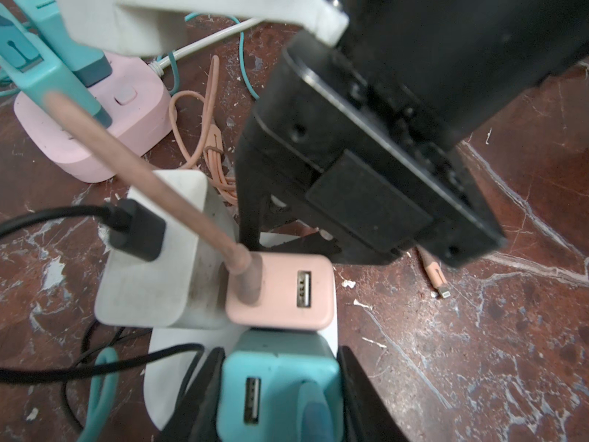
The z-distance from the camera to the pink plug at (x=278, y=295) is 4in.
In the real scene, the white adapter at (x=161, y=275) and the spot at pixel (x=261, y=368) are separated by 2in, point to point.
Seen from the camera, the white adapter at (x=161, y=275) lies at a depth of 3in.
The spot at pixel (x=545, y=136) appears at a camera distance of 8in.
